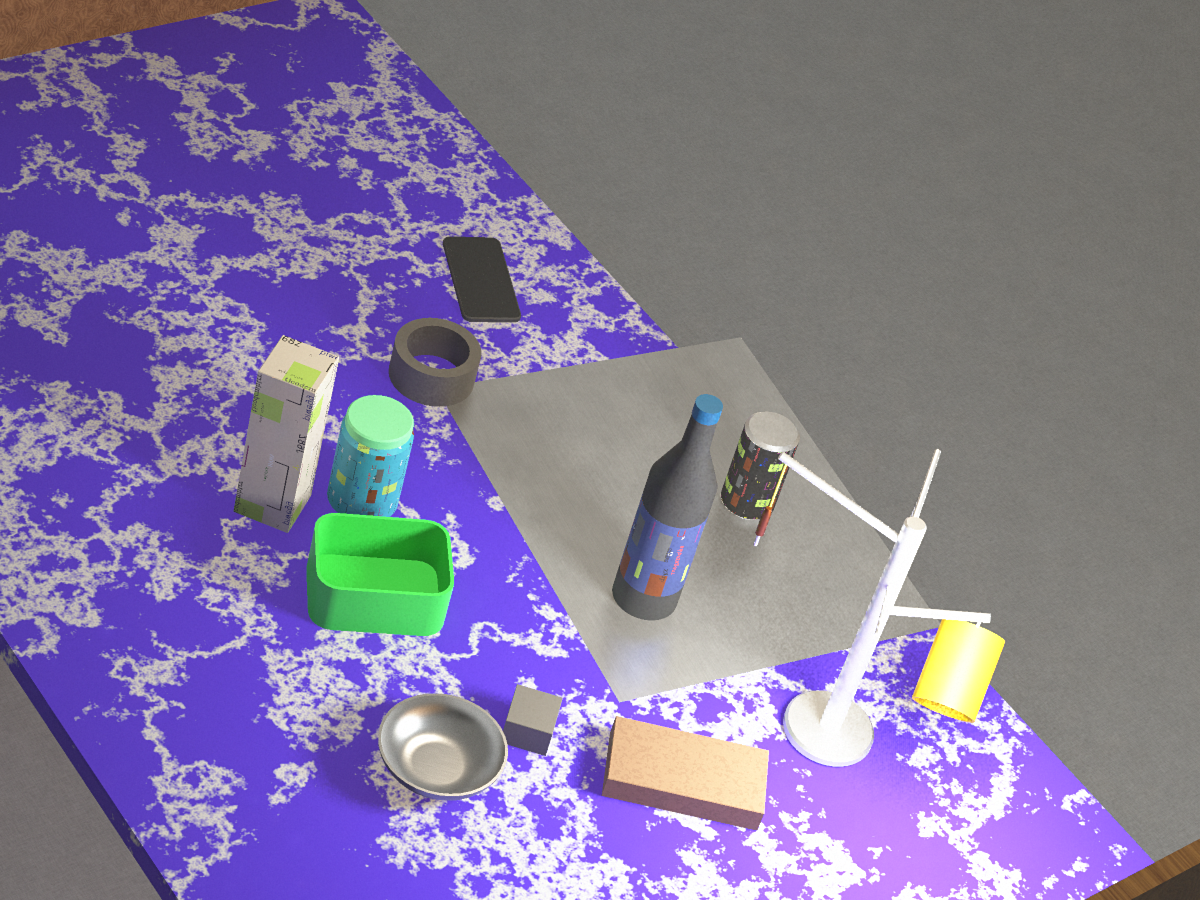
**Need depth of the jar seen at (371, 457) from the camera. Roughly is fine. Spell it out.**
two hundred ninety-two centimetres

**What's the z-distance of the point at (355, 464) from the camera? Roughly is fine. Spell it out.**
two hundred ninety-three centimetres

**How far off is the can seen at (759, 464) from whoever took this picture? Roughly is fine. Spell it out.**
three hundred seven centimetres

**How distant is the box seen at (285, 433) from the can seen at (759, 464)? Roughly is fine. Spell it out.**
fifty-six centimetres

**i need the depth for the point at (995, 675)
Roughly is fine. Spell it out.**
four hundred twenty-five centimetres

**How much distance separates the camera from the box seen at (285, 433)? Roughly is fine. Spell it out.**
two hundred eighty-six centimetres

